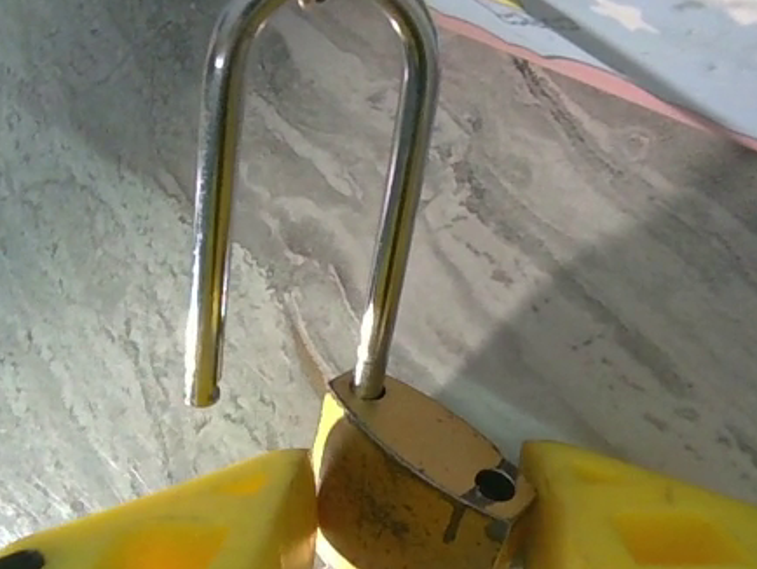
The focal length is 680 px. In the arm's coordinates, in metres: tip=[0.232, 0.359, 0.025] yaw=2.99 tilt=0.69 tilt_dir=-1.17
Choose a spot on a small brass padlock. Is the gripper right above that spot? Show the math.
Small brass padlock: pixel (412, 501)
Where the gripper would land: (422, 478)
Offset right in the image ≈ 0.004 m
Offset up in the image ≈ 0.001 m
Image right, in the arm's axes = (cos(yaw), sin(yaw)) = (cos(2.99), sin(2.99)) = (-0.989, 0.151)
Image up, in the arm's axes = (-sin(yaw), cos(yaw)) = (-0.151, -0.989)
Move = offset right * image right + offset up * image up = 0.004 * (-0.989, 0.151) + 0.001 * (-0.151, -0.989) = (-0.004, 0.000) m
New position = tip + move = (0.232, 0.359) + (-0.004, 0.000) = (0.228, 0.359) m
Distance to move = sqrt((-0.004)^2 + 0.000^2) = 0.004 m
Lined up (within 0.02 m)? 0.004 < 0.02, so yes
